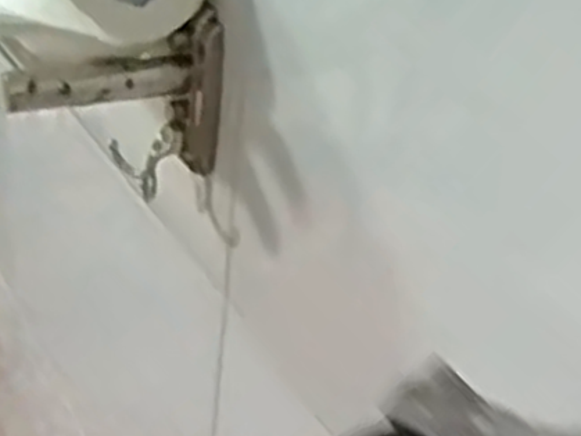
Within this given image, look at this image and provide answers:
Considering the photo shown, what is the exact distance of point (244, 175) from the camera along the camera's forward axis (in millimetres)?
489

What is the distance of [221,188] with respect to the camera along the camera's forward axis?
0.508m

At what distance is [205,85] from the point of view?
0.498 m

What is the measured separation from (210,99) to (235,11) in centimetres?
4.7

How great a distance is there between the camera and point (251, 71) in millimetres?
481

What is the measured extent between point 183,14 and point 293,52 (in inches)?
1.98

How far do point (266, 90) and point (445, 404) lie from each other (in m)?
0.272

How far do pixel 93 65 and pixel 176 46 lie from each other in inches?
1.51

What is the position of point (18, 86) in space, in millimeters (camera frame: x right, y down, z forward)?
(-116, -56, 470)

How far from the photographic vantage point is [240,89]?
0.489 metres

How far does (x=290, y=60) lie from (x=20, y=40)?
0.395ft

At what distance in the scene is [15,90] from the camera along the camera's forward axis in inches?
18.53

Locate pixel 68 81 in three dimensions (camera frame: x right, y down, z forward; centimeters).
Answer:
(-9.5, -5.9, 47.1)

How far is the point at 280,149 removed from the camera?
47.3cm

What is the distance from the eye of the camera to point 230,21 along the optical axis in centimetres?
47.6

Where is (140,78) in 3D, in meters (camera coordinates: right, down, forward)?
(-0.067, -0.062, 0.489)

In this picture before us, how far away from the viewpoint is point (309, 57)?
489 mm

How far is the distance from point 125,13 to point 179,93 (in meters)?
0.055
